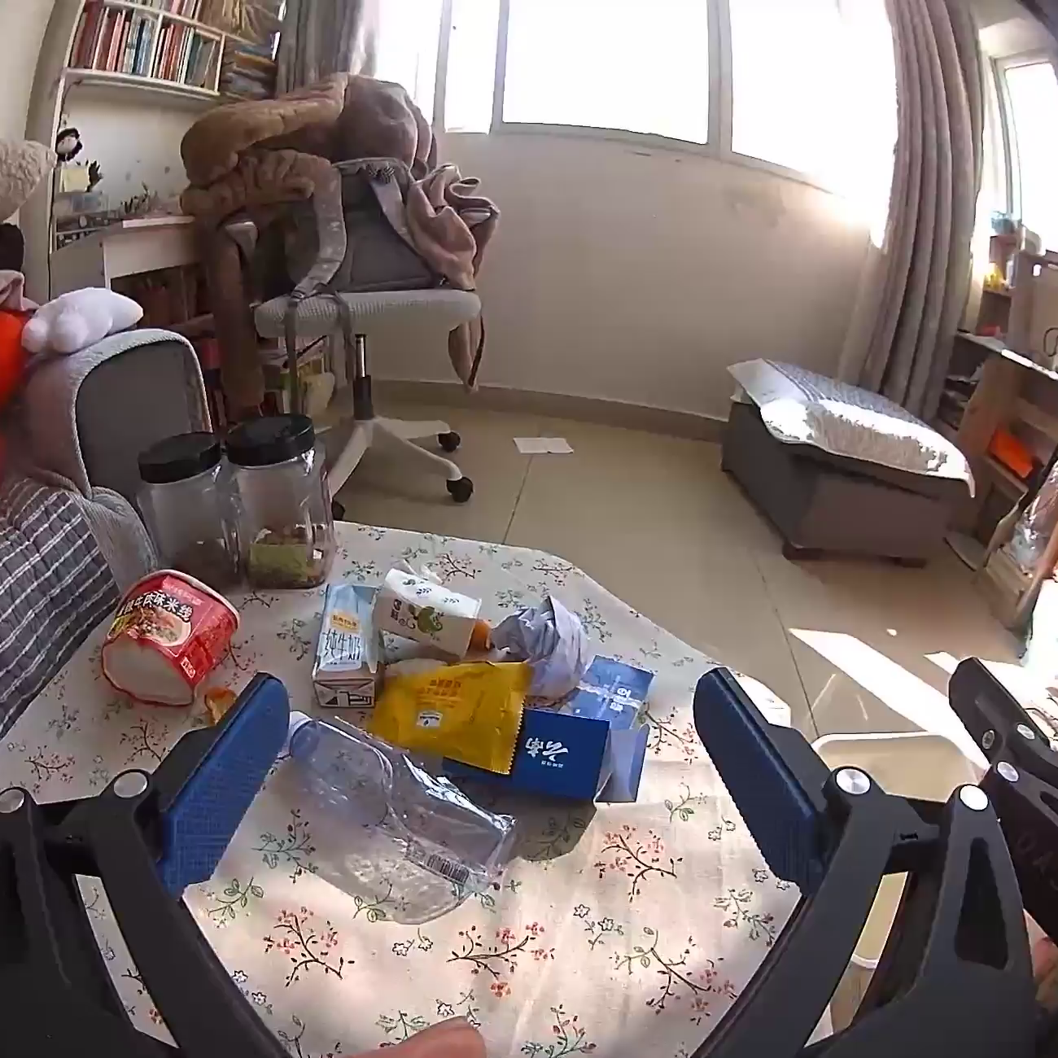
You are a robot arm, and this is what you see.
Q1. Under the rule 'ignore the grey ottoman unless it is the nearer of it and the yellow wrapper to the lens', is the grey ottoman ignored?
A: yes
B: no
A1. A

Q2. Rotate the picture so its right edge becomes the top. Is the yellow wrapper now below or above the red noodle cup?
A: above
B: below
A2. A

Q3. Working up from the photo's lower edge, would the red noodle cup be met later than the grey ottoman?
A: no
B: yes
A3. A

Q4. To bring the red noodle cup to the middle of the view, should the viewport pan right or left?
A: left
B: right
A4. A

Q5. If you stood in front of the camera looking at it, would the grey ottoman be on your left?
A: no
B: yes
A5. B

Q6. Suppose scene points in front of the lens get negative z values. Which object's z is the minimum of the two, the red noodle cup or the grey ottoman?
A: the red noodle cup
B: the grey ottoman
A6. B

